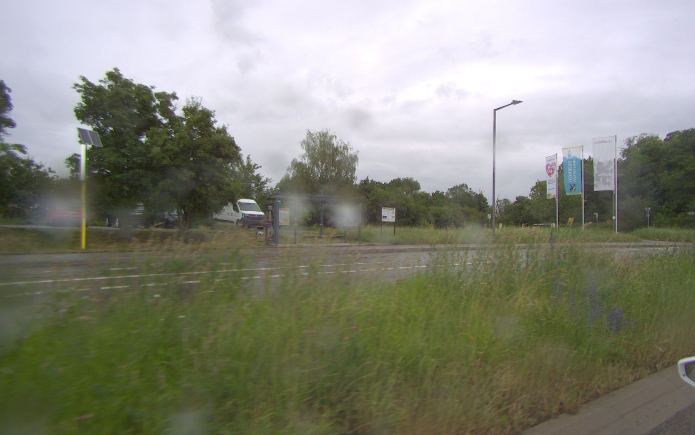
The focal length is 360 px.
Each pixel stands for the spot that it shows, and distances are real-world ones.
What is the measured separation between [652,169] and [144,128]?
92104 mm

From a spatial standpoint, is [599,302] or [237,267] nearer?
[237,267]

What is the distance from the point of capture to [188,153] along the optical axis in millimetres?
16639

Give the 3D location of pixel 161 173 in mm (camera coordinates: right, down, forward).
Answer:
(-7582, -1805, 14329)

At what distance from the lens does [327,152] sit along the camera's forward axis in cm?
3925

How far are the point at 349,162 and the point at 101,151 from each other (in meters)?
29.1

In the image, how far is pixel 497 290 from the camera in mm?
4922

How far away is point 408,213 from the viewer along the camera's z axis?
39.9 metres

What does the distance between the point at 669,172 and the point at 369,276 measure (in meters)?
84.7

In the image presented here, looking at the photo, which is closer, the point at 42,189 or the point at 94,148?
the point at 94,148

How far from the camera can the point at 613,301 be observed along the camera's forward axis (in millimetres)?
4413

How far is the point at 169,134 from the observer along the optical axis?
50.6 feet

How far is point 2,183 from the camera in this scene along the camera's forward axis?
12877 millimetres

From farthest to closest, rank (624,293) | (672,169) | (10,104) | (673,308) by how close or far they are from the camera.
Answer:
(672,169), (10,104), (624,293), (673,308)

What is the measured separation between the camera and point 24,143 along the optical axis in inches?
981

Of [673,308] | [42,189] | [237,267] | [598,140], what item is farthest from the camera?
[598,140]

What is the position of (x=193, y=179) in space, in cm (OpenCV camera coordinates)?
(-706, -173, 1601)

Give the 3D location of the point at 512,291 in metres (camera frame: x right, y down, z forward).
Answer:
(2.37, 1.00, 5.19)

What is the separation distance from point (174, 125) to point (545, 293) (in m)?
15.4

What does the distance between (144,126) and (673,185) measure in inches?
3442

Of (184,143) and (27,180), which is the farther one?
(27,180)

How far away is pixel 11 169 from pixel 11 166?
14 centimetres

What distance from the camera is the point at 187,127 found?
14.4 metres
